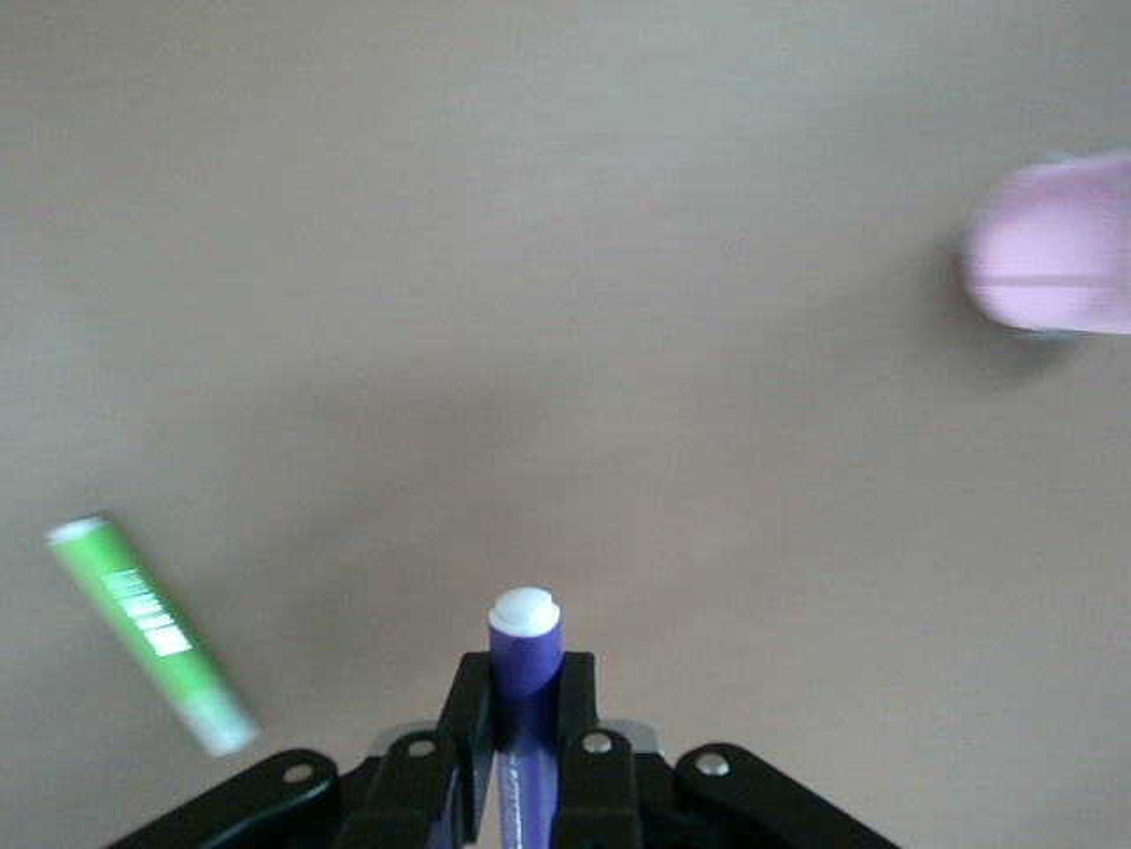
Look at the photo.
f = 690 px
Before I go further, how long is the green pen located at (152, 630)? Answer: About 13.6 centimetres.
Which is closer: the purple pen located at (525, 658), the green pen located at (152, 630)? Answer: The purple pen.
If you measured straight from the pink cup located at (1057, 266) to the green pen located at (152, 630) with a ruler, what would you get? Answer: About 44.6 centimetres.
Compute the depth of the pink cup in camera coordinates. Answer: About 29.9 centimetres.
